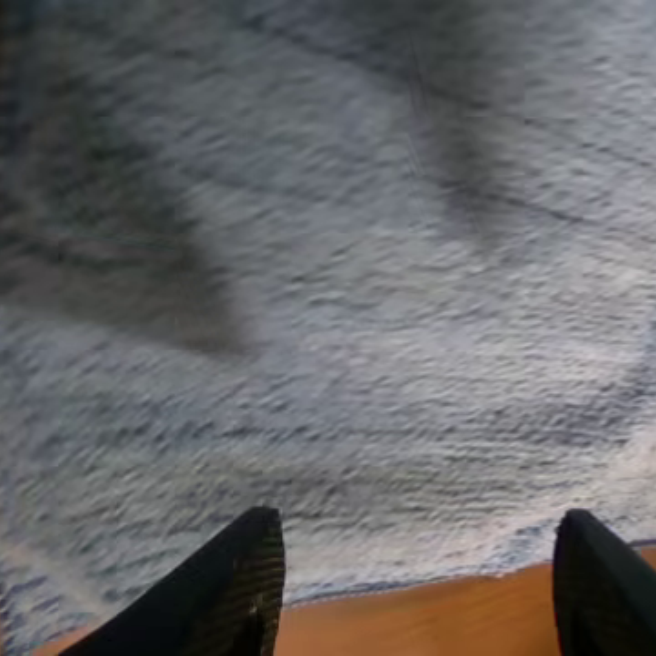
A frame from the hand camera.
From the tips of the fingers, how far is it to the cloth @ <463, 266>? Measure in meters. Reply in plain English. Right now, the cloth @ <463, 266> is 0.055 m from the gripper tips.
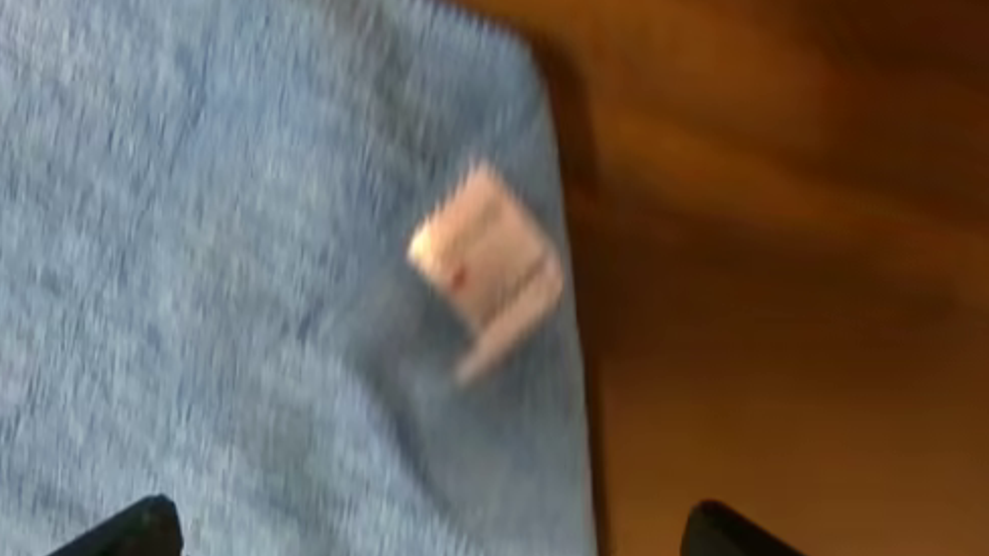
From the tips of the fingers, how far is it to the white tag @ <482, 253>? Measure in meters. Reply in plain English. Right now, the white tag @ <482, 253> is 0.069 m from the gripper tips.
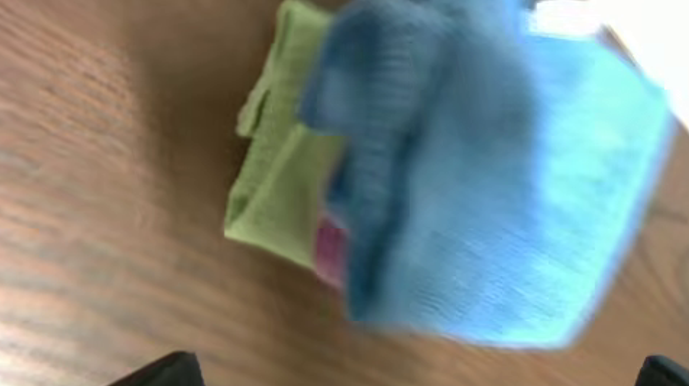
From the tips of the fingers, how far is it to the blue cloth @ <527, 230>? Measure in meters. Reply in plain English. Right now, the blue cloth @ <527, 230> is 0.059 m from the gripper tips.
